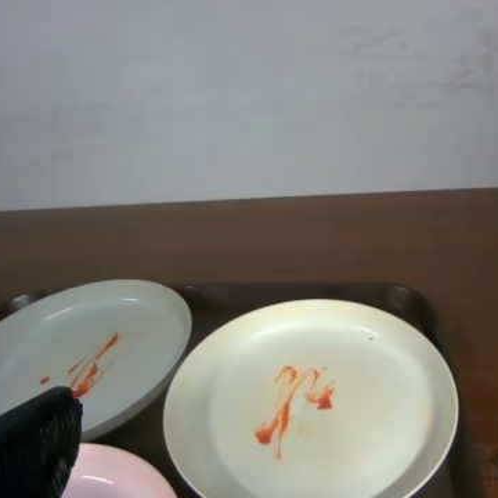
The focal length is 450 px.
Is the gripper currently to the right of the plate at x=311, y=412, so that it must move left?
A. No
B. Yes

A. No

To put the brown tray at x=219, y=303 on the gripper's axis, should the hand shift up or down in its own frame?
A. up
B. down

B. down

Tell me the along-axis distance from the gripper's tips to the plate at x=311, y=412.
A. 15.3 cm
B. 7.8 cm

A. 15.3 cm

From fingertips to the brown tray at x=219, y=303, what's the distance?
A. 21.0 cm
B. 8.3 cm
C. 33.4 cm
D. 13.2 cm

C. 33.4 cm

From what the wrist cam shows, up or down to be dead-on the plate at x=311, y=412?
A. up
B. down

B. down

